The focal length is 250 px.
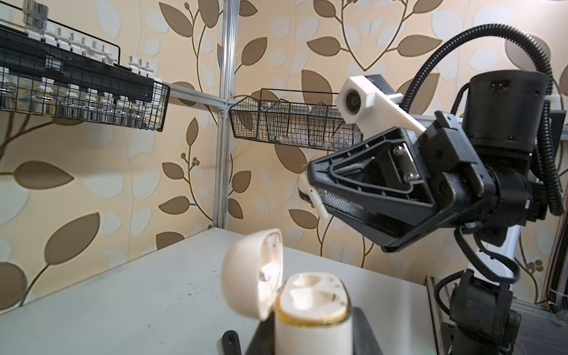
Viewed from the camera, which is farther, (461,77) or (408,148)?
(461,77)

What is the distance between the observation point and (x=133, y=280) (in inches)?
23.73

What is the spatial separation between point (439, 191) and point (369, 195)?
1.75 inches

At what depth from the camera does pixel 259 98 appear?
87.7cm

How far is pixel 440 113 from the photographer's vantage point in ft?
0.542

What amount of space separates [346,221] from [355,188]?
33 millimetres

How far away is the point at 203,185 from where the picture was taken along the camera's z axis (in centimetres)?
91.3

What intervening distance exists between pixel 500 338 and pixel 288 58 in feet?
2.680

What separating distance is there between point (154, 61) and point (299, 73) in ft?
1.309

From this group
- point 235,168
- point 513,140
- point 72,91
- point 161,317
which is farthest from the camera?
point 235,168

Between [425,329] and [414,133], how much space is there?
0.469m

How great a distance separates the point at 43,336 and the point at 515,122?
676 millimetres

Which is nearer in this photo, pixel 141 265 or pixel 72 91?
pixel 72 91

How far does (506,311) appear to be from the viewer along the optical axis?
12.73 inches

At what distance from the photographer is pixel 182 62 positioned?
77.3 centimetres

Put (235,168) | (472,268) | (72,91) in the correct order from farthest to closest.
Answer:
(235,168) > (72,91) > (472,268)

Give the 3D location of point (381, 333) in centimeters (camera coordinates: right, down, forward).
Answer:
(18.8, 27.9, 46.6)

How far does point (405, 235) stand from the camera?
0.561 feet

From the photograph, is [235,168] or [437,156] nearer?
[437,156]

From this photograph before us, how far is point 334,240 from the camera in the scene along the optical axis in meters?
0.808

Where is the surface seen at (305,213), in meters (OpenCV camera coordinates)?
(0.077, 0.111, 0.848)

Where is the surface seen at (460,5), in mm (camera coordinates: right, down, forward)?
(453, -411, 599)

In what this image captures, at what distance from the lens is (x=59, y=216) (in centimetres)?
57.0
